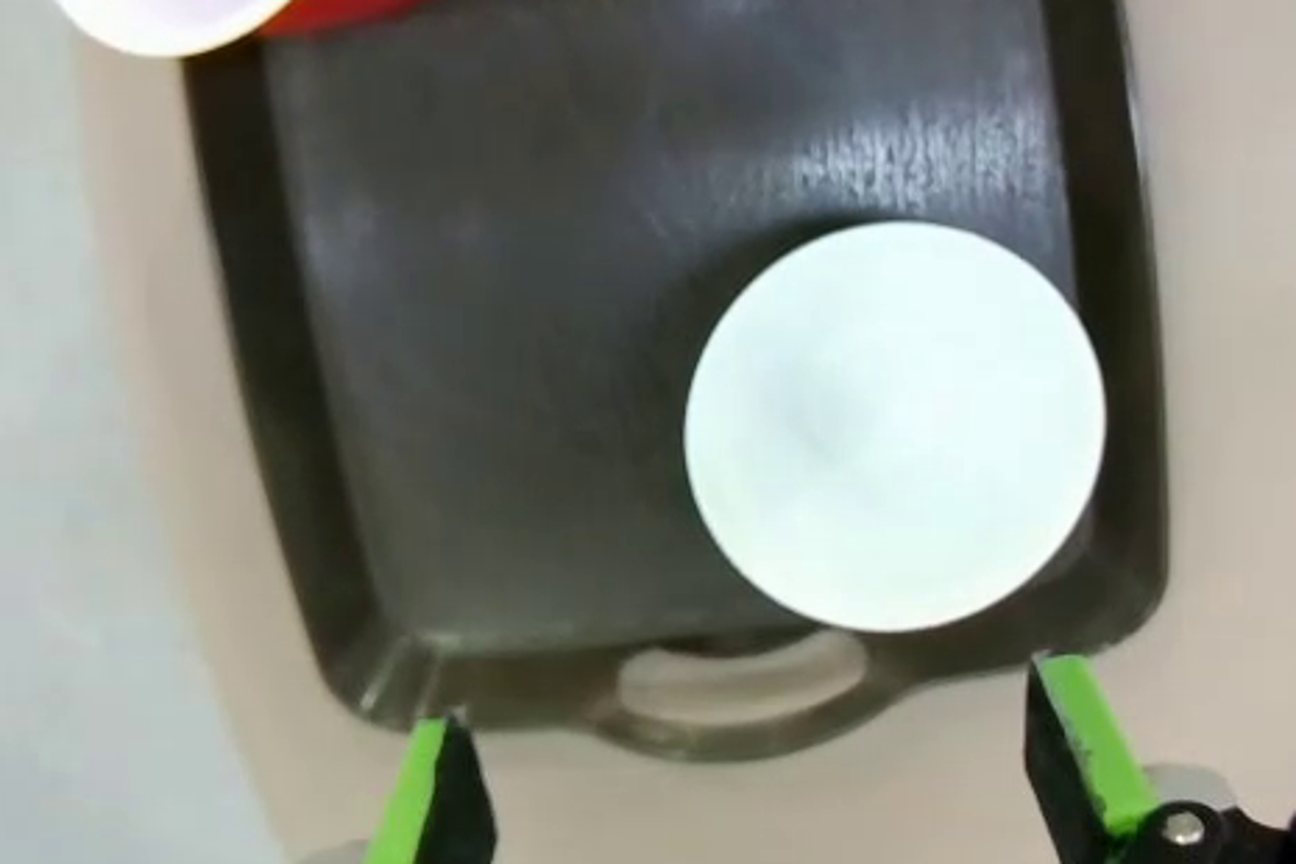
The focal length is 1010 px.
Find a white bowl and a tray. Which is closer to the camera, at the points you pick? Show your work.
White bowl: pixel (896, 394), depth ~ 26.0 cm
Tray: pixel (494, 204), depth ~ 30.3 cm
Comparison: 26.0 < 30.3
Closer: white bowl
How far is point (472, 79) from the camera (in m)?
0.297
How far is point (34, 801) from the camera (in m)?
0.374
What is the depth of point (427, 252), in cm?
30.6
